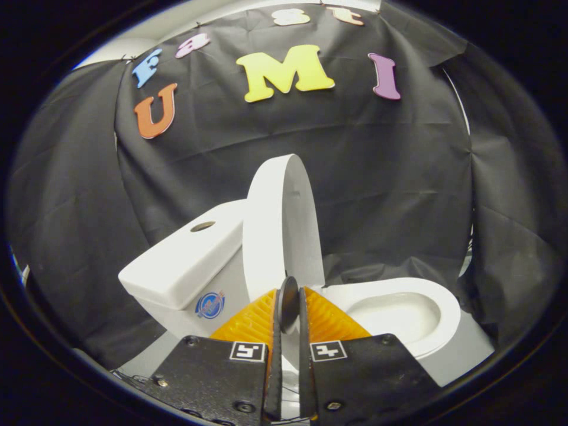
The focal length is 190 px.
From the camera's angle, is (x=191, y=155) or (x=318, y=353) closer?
(x=318, y=353)

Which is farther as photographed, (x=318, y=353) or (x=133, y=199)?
(x=133, y=199)

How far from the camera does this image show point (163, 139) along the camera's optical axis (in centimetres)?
82.0

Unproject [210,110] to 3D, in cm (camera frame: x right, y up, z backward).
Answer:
(-37.4, 58.5, -76.9)

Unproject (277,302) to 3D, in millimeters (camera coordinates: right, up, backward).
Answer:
(-5, -70, -118)

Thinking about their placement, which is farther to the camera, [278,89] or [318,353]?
[278,89]

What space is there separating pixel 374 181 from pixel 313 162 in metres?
0.293

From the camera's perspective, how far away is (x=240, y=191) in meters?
0.902

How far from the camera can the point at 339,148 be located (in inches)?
29.72

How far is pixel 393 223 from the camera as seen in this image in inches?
31.37

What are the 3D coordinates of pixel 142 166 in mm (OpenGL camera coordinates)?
(-826, 313, -849)

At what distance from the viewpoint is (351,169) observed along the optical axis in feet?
2.579

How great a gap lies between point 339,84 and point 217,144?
661 mm

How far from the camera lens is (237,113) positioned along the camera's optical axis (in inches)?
30.26

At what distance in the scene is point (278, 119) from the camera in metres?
0.753

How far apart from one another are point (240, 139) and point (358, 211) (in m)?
0.675

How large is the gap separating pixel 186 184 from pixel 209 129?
0.350 metres

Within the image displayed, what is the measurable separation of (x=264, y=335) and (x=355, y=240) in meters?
0.874

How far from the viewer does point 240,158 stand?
85.8cm

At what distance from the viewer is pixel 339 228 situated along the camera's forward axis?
88.2 centimetres

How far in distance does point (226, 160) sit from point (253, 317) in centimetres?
88.7
